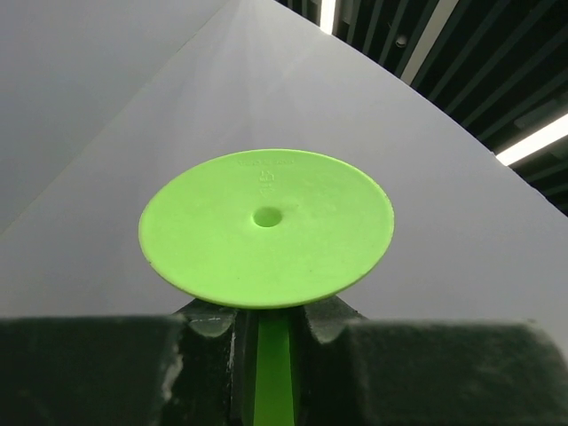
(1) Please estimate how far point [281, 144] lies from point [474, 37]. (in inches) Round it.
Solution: 66in.
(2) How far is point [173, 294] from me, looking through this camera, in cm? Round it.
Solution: 68cm.
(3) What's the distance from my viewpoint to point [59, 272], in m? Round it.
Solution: 0.72m.
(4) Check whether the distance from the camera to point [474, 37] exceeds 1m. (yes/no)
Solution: Yes.
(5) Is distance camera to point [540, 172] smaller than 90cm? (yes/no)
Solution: No.
